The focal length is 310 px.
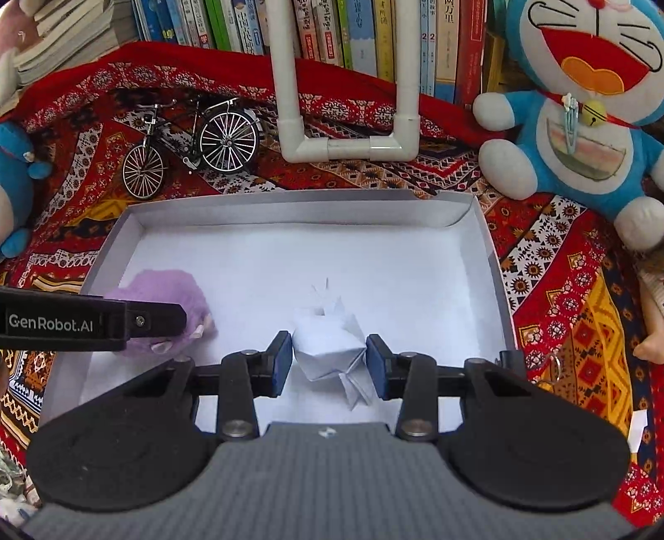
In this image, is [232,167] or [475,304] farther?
[232,167]

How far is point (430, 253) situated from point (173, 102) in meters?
0.30

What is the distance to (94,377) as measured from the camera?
17.7 centimetres

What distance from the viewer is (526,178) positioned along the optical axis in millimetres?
222

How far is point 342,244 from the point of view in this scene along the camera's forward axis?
0.23m

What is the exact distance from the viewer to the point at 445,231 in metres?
0.22

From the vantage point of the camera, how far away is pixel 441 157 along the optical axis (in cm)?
27.2

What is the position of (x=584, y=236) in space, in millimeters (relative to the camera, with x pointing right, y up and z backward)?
(227, 25, -205)

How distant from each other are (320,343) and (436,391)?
0.07m

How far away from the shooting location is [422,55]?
0.844 ft

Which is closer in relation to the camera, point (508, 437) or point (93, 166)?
point (508, 437)

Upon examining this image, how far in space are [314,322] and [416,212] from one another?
4.80 inches

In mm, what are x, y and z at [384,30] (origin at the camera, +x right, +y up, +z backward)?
(58, 245, -252)

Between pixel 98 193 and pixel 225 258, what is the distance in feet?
0.82

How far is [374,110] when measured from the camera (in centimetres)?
27.6

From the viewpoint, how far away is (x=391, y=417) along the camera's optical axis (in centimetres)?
15.2

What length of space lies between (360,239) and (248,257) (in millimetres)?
85

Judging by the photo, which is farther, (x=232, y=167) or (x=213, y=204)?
(x=232, y=167)

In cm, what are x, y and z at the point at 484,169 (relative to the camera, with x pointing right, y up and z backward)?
(13.9, 8.6, -24.3)

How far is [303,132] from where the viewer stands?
0.27 m

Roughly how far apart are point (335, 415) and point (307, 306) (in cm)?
7.3

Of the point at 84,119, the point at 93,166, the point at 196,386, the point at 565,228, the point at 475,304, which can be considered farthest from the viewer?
the point at 93,166

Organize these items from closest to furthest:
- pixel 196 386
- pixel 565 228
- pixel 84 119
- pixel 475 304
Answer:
1. pixel 196 386
2. pixel 475 304
3. pixel 565 228
4. pixel 84 119
